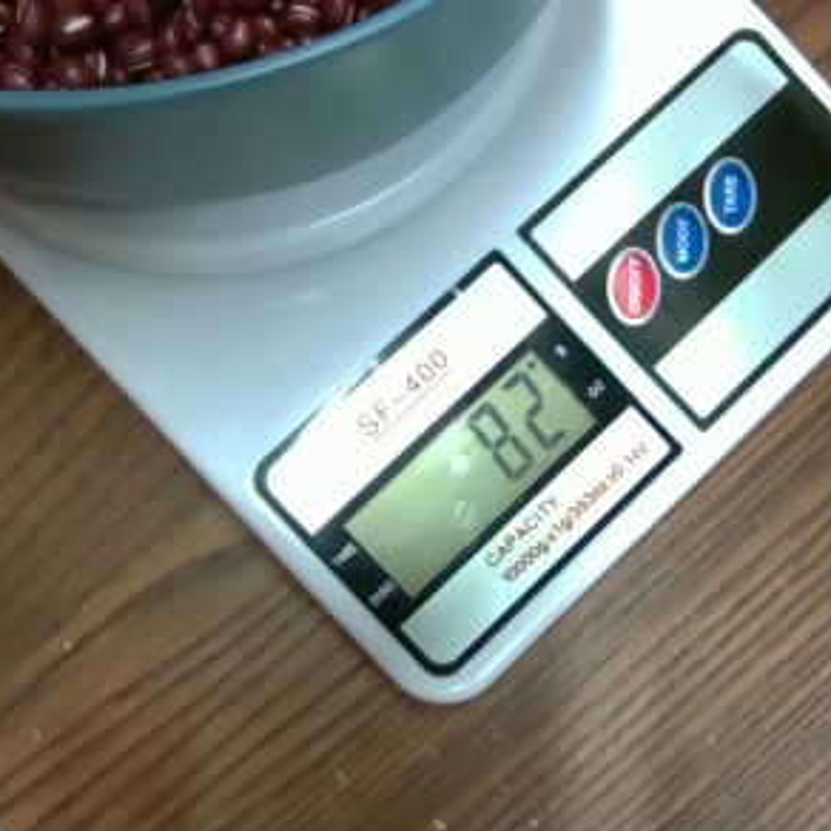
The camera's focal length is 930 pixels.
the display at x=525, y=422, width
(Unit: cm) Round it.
2
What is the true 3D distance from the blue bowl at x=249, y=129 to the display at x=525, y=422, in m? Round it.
0.08
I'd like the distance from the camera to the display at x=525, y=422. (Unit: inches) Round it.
7
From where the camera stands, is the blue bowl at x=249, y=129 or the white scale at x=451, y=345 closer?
blue bowl
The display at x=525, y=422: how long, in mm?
51
